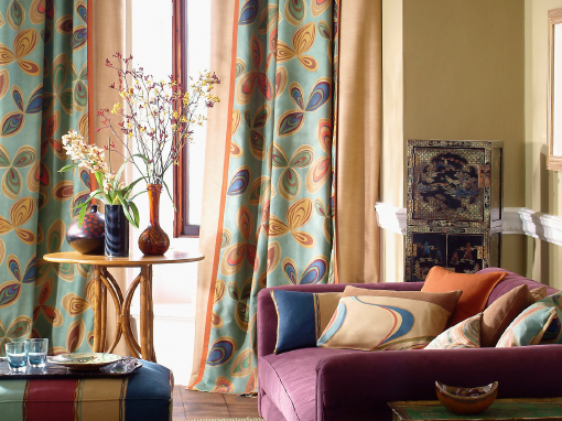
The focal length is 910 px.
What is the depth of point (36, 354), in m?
3.373
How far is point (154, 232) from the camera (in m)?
4.547
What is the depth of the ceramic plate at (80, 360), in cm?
338.9
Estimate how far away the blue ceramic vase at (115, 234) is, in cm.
450.8
